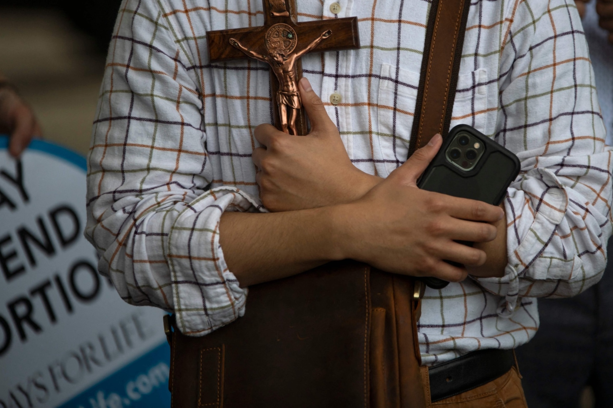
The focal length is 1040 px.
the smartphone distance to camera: 94cm
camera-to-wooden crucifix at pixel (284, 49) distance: 97cm
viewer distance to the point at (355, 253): 92cm
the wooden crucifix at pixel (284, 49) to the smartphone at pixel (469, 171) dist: 21cm
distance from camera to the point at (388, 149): 99cm
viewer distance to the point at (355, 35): 97cm
